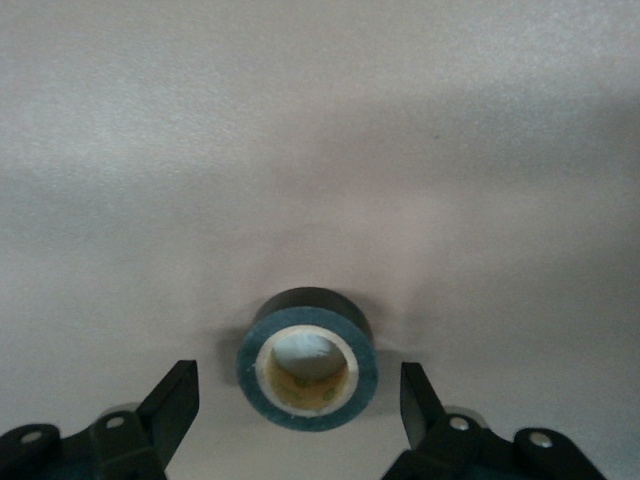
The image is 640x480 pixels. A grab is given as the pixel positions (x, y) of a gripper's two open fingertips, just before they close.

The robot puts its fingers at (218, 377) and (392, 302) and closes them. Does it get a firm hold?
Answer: Yes

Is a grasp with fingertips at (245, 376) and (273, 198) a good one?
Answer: No

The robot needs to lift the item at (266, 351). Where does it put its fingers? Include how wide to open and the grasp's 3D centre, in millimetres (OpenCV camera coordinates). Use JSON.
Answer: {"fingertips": [[215, 338], [404, 369]], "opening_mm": 74, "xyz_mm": [-5, 42, 149]}

